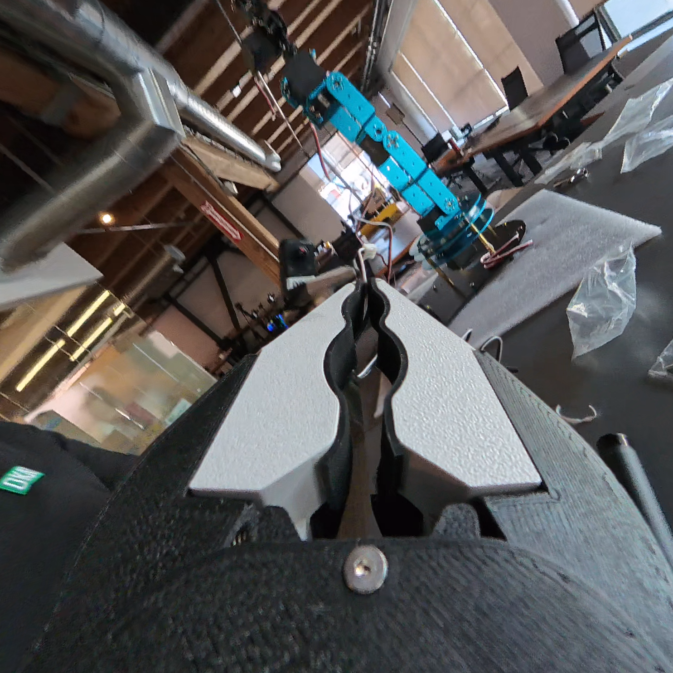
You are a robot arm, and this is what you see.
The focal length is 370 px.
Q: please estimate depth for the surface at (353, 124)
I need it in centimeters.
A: 44.6
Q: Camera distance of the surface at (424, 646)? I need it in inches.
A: 1.8
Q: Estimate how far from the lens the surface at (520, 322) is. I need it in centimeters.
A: 32.8
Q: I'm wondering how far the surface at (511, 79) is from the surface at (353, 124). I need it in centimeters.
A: 469.5
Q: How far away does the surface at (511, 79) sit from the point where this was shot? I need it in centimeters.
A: 377.8
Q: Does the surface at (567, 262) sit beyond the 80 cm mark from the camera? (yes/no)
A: no
